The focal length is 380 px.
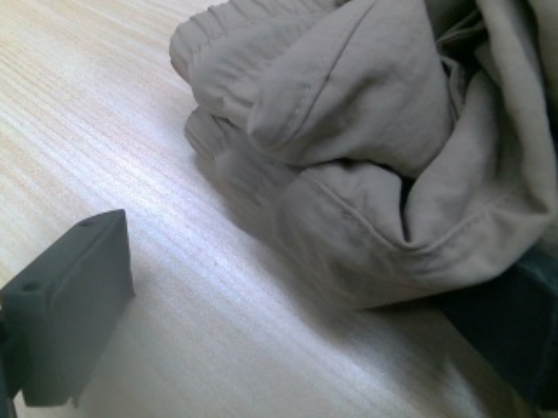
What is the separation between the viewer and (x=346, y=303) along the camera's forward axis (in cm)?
9.9

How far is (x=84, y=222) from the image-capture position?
0.08 meters

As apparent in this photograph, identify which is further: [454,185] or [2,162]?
[2,162]

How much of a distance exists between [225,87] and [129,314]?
2.49 inches

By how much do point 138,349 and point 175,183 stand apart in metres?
0.05

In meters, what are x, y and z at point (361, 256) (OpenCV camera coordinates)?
(0.017, 0.010, 0.081)

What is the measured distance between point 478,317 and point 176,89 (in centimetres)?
11.6

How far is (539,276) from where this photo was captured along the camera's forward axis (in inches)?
2.62

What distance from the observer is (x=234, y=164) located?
0.10 m

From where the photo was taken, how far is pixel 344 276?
0.293ft

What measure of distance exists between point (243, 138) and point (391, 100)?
3.3cm

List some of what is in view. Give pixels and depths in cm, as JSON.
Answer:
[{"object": "beige cloth", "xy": [400, 131], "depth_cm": 8.3}]

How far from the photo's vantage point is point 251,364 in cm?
9.4

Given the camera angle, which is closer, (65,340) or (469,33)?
(65,340)

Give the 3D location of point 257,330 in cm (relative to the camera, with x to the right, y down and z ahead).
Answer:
(-0.6, 3.1, 9.8)

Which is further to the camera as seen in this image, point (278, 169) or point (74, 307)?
point (278, 169)

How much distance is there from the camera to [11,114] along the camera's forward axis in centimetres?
12.6

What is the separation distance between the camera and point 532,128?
75 mm
